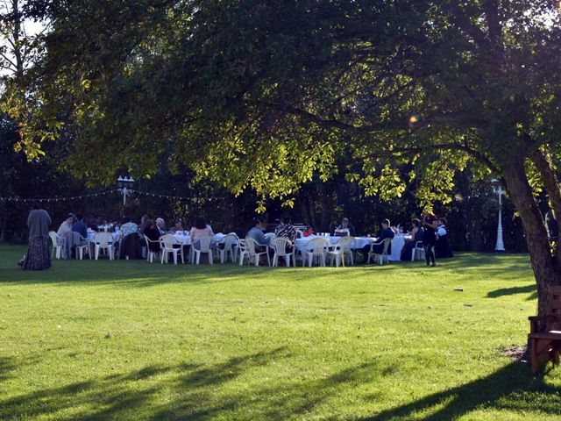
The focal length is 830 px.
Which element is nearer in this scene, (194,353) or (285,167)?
(194,353)

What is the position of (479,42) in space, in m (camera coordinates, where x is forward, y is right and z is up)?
(8.15, 1.96, 1.65)

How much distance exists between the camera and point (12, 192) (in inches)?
1558

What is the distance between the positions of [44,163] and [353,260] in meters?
18.7

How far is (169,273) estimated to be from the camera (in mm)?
20672

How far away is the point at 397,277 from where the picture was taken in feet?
64.4

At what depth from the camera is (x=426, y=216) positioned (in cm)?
2461

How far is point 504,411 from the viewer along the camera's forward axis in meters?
6.51

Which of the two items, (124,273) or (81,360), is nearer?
(81,360)

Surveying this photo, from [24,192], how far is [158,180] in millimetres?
7101

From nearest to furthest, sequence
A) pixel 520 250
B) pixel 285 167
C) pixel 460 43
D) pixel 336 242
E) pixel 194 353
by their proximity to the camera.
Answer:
pixel 460 43 < pixel 194 353 < pixel 285 167 < pixel 336 242 < pixel 520 250

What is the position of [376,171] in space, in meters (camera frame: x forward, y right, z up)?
(12.58, 1.46, 0.59)

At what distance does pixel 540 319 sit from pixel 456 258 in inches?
830

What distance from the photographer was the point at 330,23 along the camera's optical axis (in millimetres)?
7500

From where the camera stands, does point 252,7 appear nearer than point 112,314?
Yes

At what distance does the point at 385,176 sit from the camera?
10.9 metres

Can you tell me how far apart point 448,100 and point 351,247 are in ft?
56.7

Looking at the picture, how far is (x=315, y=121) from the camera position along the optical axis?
8.55 m

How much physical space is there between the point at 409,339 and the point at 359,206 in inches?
1058

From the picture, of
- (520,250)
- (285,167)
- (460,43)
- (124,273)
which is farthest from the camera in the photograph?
(520,250)

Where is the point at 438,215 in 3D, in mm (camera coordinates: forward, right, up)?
(35656, 6824, -208)

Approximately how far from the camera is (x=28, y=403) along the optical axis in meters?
6.76

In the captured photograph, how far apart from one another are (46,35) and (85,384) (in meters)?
3.82
